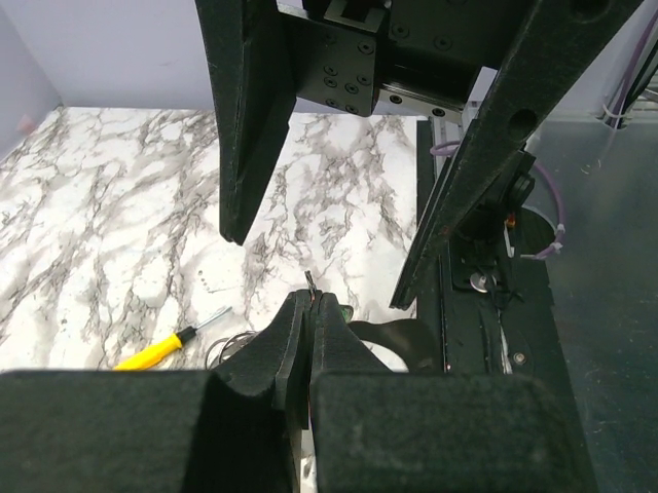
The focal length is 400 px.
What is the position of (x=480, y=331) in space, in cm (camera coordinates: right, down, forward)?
(16.6, 8.9, 44.9)

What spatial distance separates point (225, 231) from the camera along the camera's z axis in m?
0.17

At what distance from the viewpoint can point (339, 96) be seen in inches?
7.00

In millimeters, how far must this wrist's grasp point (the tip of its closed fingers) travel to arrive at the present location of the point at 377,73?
94

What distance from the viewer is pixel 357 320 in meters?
0.46

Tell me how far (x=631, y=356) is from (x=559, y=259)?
0.442 feet

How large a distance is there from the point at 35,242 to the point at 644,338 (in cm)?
77.7

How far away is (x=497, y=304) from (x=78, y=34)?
82.1cm

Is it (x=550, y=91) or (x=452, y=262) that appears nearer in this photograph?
(x=550, y=91)

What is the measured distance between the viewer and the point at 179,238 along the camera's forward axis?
1.821 ft

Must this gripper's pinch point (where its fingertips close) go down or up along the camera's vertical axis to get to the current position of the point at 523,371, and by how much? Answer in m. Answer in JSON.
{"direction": "down", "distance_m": 0.106}

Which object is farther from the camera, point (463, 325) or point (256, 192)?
point (463, 325)

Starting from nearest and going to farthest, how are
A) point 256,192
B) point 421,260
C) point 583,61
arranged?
1. point 583,61
2. point 421,260
3. point 256,192

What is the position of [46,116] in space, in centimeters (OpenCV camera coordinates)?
(-55.6, -26.3, 77.5)

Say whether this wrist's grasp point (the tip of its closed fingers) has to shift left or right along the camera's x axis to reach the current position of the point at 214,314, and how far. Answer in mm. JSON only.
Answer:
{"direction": "left", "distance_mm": 133}

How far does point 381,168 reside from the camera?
24.76 inches

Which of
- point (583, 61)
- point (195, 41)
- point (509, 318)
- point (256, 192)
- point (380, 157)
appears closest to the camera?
point (583, 61)

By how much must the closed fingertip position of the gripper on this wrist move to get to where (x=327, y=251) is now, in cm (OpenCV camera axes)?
(0.0, -1.9, 38.1)

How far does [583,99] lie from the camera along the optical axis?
0.68m

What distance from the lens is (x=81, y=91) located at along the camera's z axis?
0.80 meters

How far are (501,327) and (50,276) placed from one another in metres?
0.56

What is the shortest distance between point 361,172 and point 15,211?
53.2 cm

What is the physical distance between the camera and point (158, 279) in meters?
0.51

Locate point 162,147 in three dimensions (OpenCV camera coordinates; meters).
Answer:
(-0.292, -0.180, 0.692)

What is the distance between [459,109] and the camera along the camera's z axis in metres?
0.17

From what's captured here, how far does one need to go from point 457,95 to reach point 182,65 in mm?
707

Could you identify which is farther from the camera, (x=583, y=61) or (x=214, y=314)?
(x=214, y=314)
